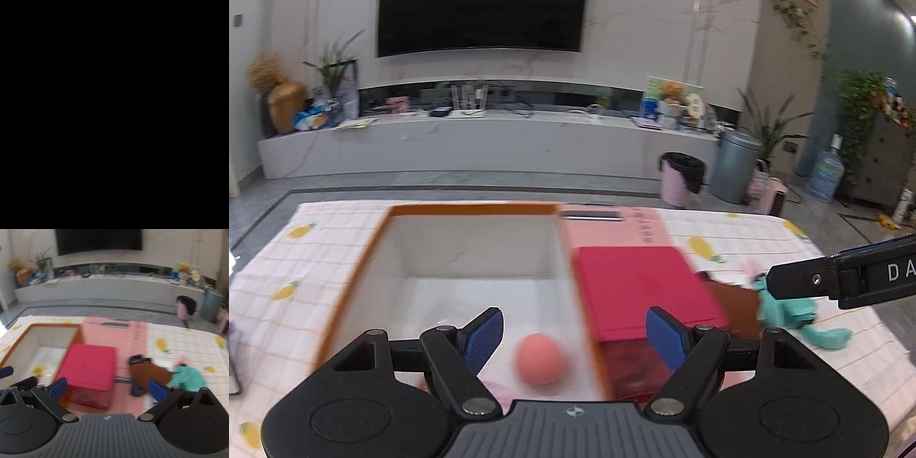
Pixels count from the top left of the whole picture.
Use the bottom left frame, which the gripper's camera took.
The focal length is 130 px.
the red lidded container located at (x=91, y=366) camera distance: 27.2 cm
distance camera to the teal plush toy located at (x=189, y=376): 33.2 cm
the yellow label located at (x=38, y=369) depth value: 38.9 cm
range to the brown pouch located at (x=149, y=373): 35.2 cm
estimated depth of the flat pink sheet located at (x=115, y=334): 52.1 cm
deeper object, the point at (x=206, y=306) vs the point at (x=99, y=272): the point at (x=99, y=272)
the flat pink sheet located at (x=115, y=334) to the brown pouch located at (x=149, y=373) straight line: 22.5 cm
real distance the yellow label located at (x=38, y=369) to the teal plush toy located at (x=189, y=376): 47.8 cm
